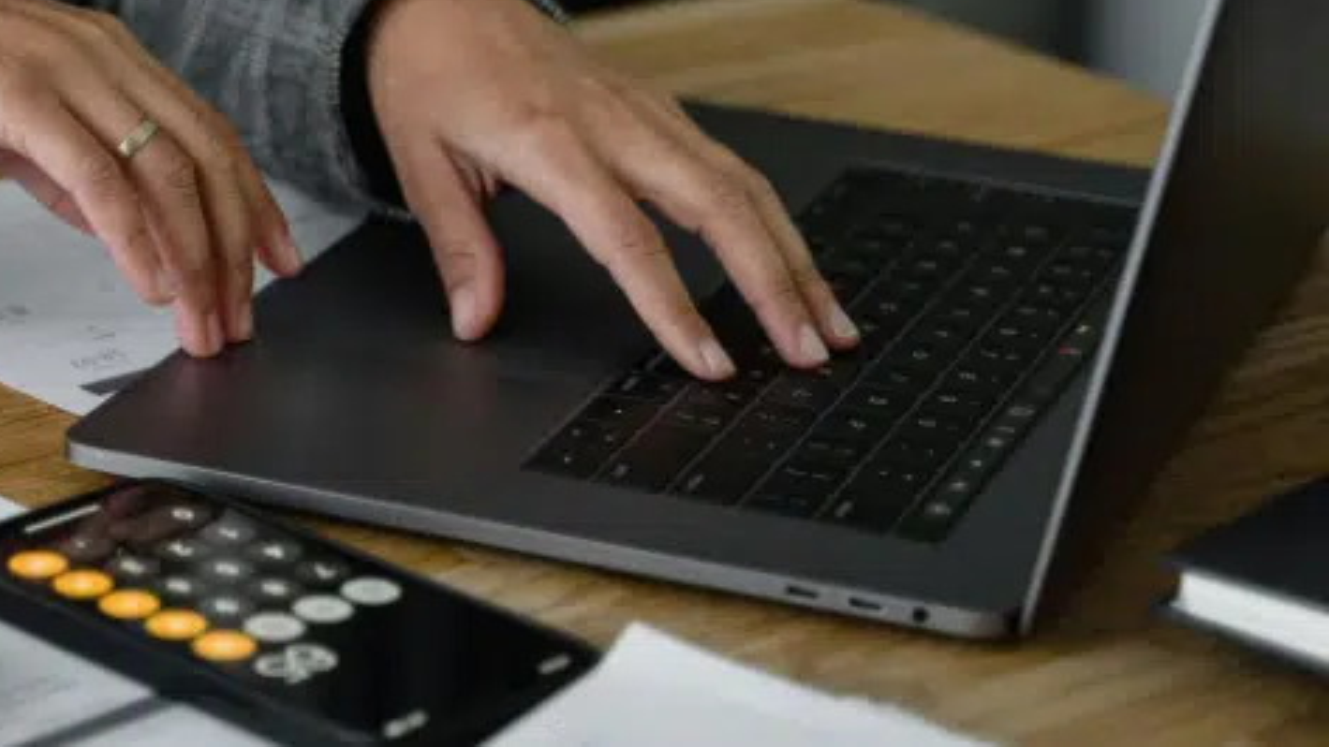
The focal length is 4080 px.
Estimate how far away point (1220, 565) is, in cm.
92.5
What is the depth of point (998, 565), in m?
0.948
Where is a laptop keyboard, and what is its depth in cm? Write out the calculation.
Pixel: (908, 372)
Edges: (532, 467), (1128, 237)
Size in pixels = sqrt((1128 - 532)^2 + (467 - 237)^2) = 639 px
Real size ≈ 16.5 cm
Distance = focal length * real size / size in pixels = 4080 * 16.5 / 639 = 105.4 cm
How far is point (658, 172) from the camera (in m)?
1.124
